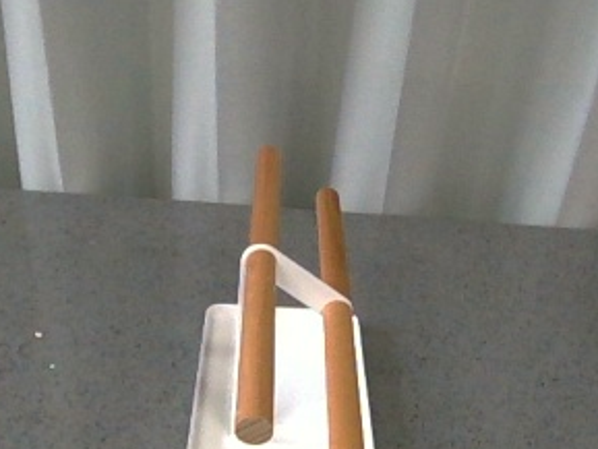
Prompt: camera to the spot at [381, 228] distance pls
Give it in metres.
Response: 0.730

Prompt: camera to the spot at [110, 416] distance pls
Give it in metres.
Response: 0.490

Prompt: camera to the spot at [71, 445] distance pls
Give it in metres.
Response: 0.466

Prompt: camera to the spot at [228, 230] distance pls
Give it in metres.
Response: 0.703

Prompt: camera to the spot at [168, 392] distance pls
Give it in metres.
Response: 0.516

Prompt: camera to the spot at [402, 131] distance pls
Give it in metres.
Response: 0.700

